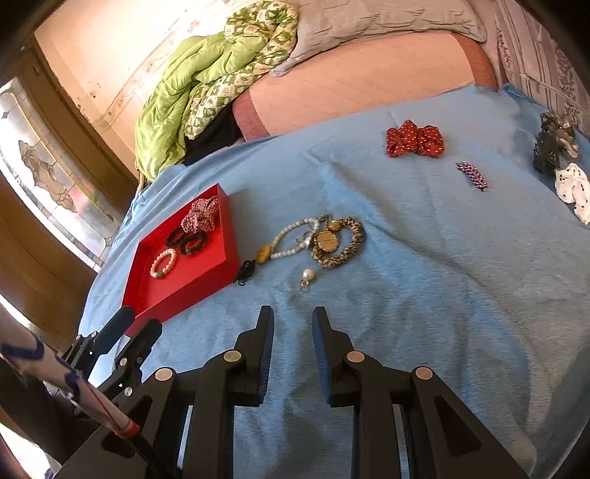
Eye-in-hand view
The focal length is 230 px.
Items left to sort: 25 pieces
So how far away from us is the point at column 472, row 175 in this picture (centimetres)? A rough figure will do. 20
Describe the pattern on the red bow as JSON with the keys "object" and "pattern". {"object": "red bow", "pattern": "small light dots"}
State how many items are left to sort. 25 pieces
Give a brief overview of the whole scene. Hair accessories and jewelry are spread over a blue cloth, with some of them inside a red open tray on the left. Pillows and a green blanket are at the back, and a decorative glass panel is on the left. Black gripper fingers reach in from the bottom.
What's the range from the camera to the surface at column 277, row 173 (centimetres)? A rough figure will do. 41
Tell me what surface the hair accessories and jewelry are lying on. They are lying on a rumpled blue cloth.
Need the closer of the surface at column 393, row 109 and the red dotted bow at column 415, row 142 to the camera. red dotted bow at column 415, row 142
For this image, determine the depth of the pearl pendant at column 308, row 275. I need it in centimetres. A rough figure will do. 23
